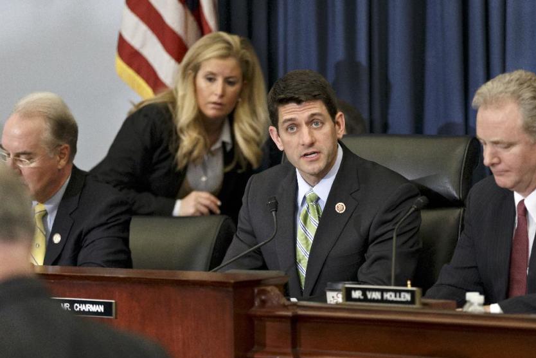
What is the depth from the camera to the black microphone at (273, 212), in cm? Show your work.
Opposite edges: (275, 198), (215, 272)
Actual size parallel to the image plane ≈ 27.9 cm
Size in pixels = √((275 - 215)² + (272 - 198)²) = 95 px
Focal length ≈ 1950 px
Distance from the camera = focal length · actual size / size in pixels = 1950 · 27.9 / 95 = 572.7 cm
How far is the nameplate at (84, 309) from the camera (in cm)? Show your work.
Opposite edges: (54, 298), (116, 302)
Actual size parallel to the image plane ≈ 14.4 cm
Size in pixels = √((116 - 54)² + (302 - 298)²) = 62 px
Distance from the camera = focal length · actual size / size in pixels = 1950 · 14.4 / 62 = 452.9 cm
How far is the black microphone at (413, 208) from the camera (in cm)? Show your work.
Opposite edges: (425, 196), (390, 285)
Actual size parallel to the image plane ≈ 25.7 cm
Size in pixels = √((425 - 390)² + (285 - 196)²) = 96 px
Distance from the camera = focal length · actual size / size in pixels = 1950 · 25.7 / 96 = 522.0 cm
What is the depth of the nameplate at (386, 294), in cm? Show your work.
Opposite edges: (342, 293), (421, 296)
Actual size parallel to the image plane ≈ 17.2 cm
Size in pixels = √((421 - 342)² + (296 - 293)²) = 79 px
Distance from the camera = focal length · actual size / size in pixels = 1950 · 17.2 / 79 = 424.6 cm
